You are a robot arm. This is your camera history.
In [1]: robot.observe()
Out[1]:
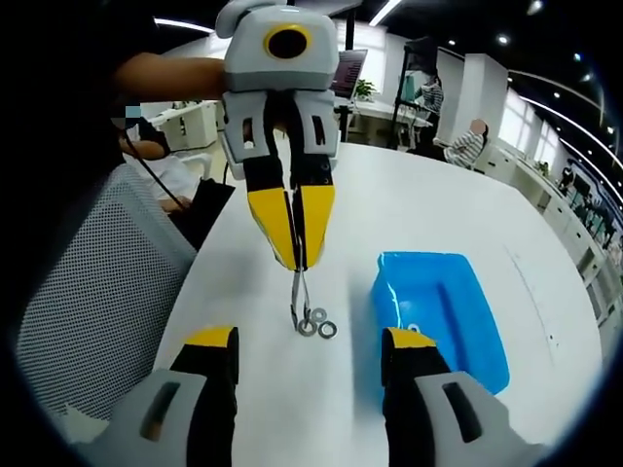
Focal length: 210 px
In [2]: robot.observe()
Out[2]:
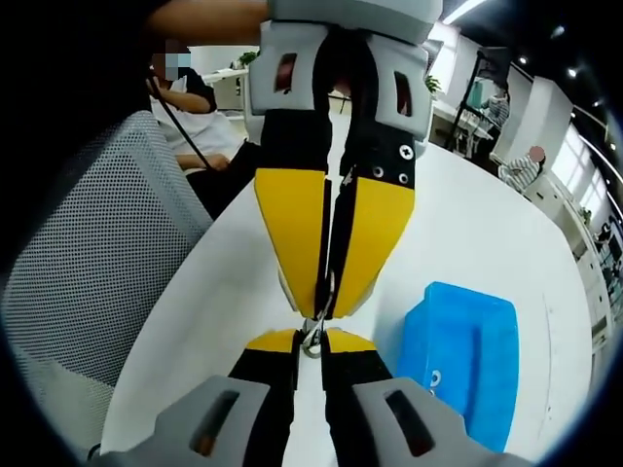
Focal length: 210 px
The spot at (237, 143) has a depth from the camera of 73 cm.
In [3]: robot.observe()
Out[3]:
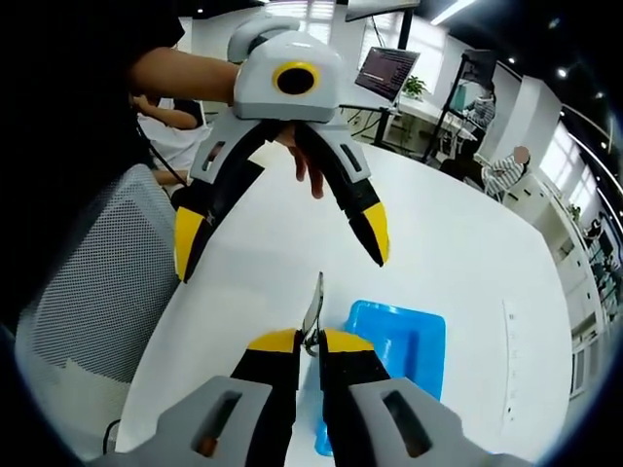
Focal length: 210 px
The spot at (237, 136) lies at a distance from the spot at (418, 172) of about 55 cm.
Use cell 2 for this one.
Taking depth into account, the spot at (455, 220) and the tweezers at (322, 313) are 31 cm apart.
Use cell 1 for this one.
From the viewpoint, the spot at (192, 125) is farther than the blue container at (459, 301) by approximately 228 cm.
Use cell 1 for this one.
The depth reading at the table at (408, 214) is 35 cm.
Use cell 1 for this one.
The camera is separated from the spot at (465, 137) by 133 cm.
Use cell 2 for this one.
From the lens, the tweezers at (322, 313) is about 7 cm away.
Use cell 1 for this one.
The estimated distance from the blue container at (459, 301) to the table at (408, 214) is 19 cm.
